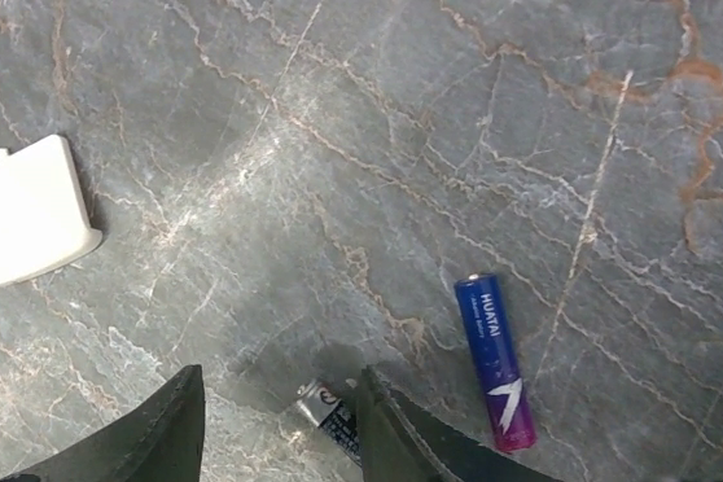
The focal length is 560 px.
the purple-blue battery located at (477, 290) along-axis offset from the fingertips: 0.005 m.
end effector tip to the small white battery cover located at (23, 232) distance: 0.092 m.
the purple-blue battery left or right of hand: Right.
